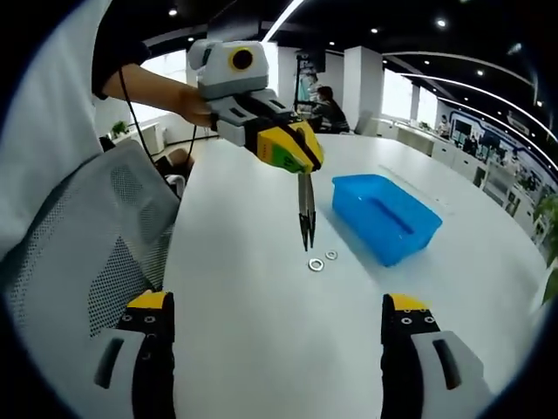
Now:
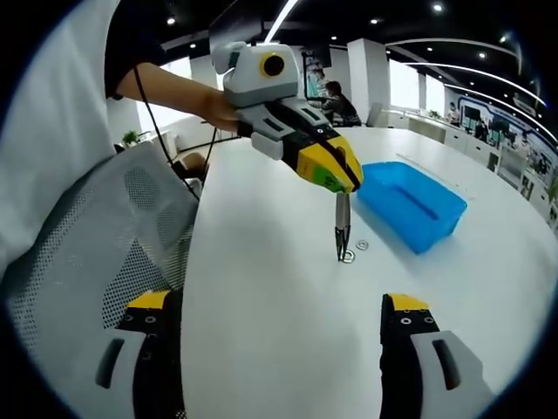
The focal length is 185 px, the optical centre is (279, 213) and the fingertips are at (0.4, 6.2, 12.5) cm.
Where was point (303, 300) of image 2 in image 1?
[272, 303]
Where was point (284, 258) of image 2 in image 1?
[256, 261]
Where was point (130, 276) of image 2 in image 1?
[113, 273]
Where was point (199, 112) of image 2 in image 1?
[175, 108]
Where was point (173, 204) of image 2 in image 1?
[154, 202]
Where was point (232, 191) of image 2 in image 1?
[213, 190]
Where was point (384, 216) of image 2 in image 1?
[357, 228]
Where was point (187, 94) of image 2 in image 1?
[164, 92]
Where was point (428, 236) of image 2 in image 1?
[400, 249]
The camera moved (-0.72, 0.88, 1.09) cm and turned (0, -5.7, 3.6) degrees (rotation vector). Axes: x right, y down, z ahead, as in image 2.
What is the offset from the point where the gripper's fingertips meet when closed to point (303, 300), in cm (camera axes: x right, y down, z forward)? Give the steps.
Match in image 1: (272, 303)
Lens distortion: small
With the camera's turn undone = (272, 303) rotated by (0, 5.7, -3.6) degrees = (296, 303)
Disparity in x = 296 - 303 = -7 px, too small to triangulate
Depth by eye: about 15.7 cm
Right of the camera: about 2.2 cm
Down from the camera: about 8.1 cm
From the fingertips = (right, down, depth) - fingertips = (2.2, 8.1, 15.7) - (0.4, 6.2, 12.5) = (1.8, 1.9, 3.2) cm
Would the fingertips close on that exact spot? no
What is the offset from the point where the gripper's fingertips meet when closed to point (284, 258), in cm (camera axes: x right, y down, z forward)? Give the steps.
Match in image 1: (256, 261)
Lens distortion: small
With the camera's turn undone = (256, 261) rotated by (0, 5.7, -3.6) degrees = (278, 261)
Disparity in x = 278 - 284 = -6 px, too small to triangulate
Depth by eye: about 20.2 cm
Right of the camera: about 0.5 cm
Down from the camera: about 5.1 cm
From the fingertips = (right, down, depth) - fingertips = (0.5, 5.1, 20.2) - (0.4, 6.2, 12.5) = (0.1, -1.1, 7.7) cm
Would the fingertips close on that exact spot? no
